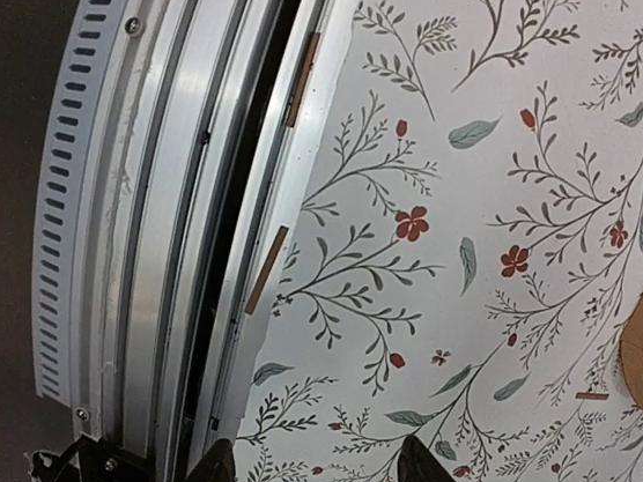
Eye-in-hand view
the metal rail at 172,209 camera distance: 21 cm.
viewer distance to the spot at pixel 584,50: 17 cm.
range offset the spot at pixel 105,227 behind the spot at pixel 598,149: 3 cm.
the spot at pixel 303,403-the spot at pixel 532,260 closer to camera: The spot at pixel 532,260.
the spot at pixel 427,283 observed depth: 21 cm.
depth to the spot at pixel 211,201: 21 cm.
